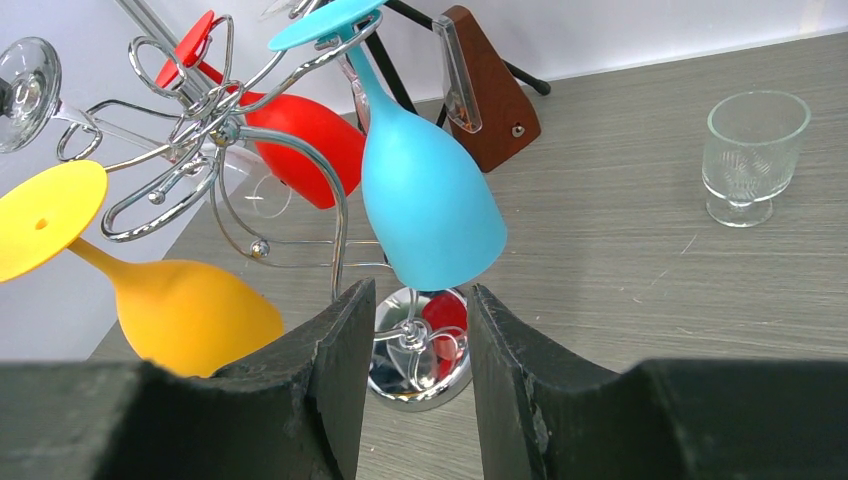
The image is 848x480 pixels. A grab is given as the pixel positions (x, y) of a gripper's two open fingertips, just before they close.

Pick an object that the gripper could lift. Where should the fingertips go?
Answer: [[692, 142], [819, 146]]

